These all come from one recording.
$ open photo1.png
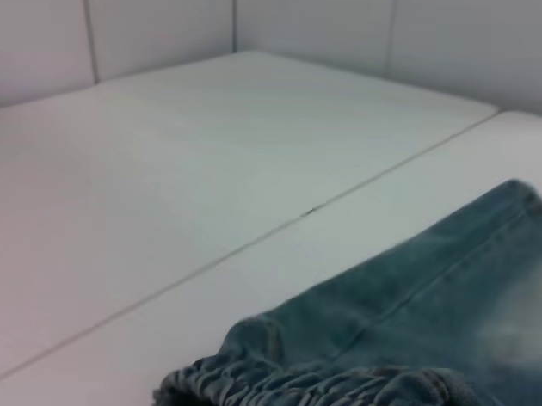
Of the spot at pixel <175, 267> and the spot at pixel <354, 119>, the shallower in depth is the spot at pixel <175, 267>.
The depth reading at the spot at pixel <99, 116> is 31.4 inches.
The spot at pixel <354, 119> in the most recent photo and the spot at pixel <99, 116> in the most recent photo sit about 15.5 inches from each other.
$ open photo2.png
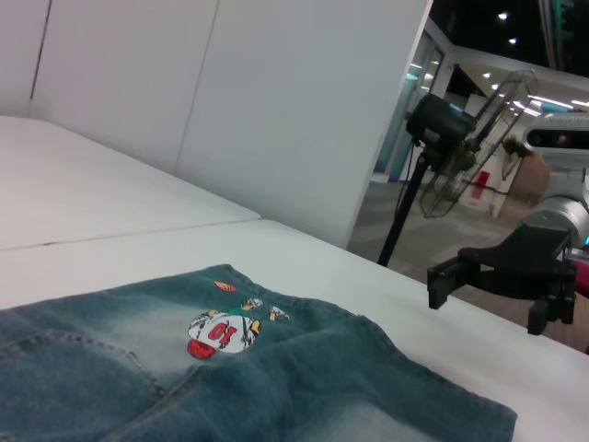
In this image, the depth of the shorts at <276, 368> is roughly 16.7 inches.
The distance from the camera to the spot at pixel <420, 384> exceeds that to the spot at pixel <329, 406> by 3.3 inches.
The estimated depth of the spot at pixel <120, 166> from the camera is 42.6 inches.
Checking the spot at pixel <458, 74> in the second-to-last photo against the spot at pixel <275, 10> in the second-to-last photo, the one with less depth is the spot at pixel <458, 74> in the second-to-last photo.
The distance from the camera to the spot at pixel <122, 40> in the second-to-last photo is 37.9 inches.
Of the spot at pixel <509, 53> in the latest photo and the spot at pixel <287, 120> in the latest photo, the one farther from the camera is the spot at pixel <509, 53> in the latest photo.
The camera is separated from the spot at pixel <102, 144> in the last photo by 48.8 inches.
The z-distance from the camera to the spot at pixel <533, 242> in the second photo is 20.7 inches.
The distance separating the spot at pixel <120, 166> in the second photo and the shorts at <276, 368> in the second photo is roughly 30.0 inches.
